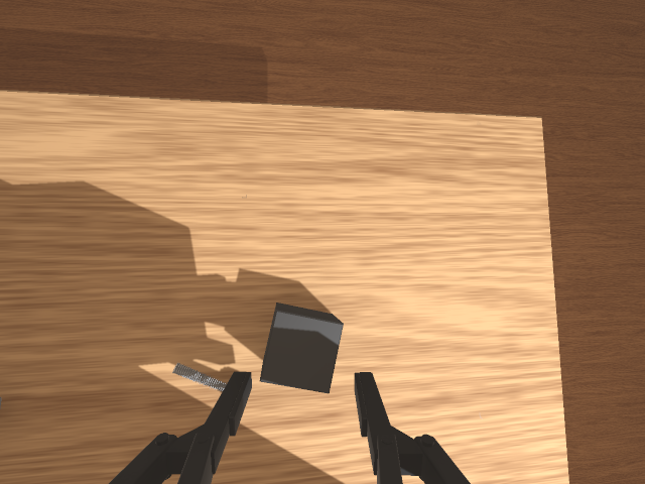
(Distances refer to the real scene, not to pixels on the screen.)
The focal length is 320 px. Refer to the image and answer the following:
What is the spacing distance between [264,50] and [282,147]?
0.959m

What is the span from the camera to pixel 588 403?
1035mm

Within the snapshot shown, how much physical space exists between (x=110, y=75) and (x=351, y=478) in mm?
1139

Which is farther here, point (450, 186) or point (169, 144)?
point (450, 186)

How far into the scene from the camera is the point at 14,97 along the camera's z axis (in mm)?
176

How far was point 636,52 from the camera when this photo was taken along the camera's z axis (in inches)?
46.17

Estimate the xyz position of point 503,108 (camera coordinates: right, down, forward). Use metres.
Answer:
(0.617, -0.456, 1.077)

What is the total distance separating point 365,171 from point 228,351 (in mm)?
136

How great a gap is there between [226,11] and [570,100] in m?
1.202

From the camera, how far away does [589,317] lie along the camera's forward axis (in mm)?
1060

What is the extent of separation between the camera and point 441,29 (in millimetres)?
1068

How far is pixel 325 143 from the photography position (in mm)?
198

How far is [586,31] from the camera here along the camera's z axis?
1149 millimetres

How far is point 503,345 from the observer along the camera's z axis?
20.4 cm

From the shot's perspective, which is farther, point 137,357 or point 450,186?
point 450,186

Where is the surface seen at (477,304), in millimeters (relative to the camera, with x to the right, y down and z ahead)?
(100, 40, 204)

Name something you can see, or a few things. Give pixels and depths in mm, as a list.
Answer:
- cube [301,348]: 153 mm
- bolt [199,377]: 169 mm
